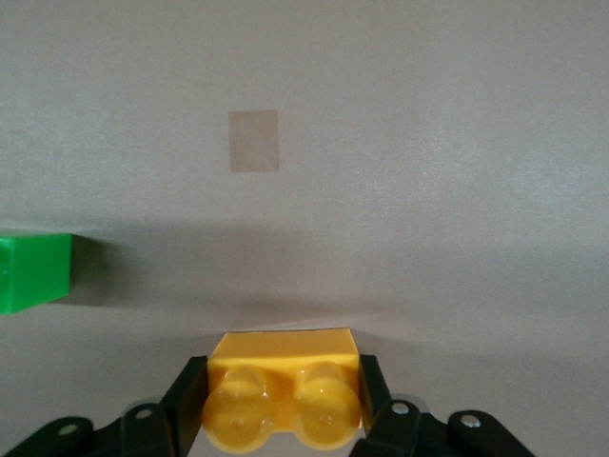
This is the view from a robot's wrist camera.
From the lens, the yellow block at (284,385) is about 147 mm away.
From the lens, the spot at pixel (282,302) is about 180 mm away.
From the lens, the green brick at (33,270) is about 154 mm away.
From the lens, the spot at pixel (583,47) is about 178 mm away.
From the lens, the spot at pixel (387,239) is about 180 mm away.
